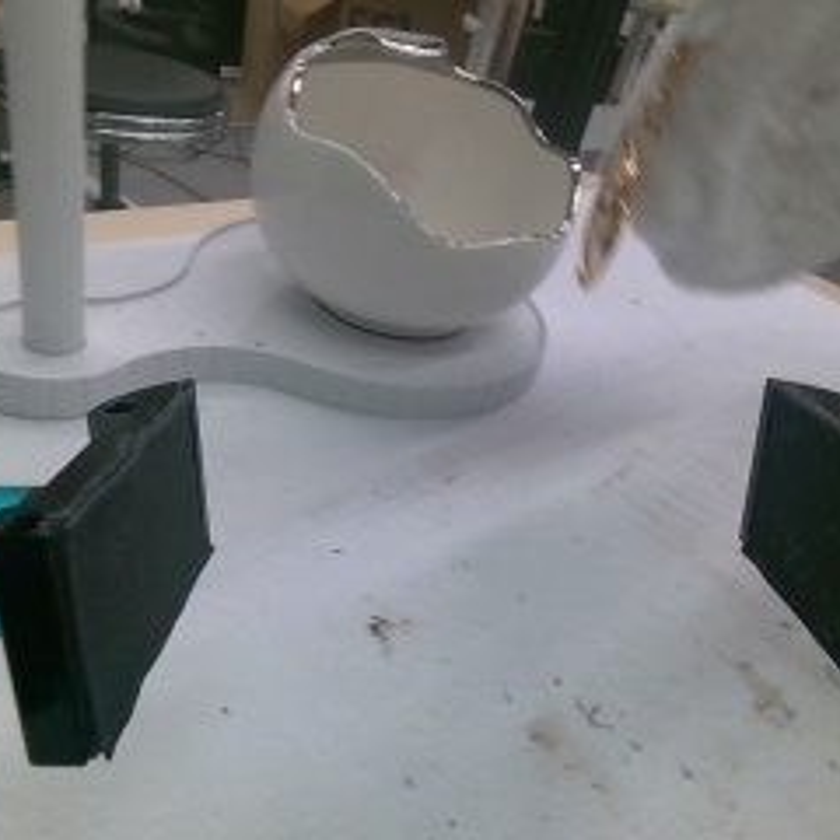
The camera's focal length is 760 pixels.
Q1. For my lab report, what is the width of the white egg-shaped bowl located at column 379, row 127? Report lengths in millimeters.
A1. 124 mm

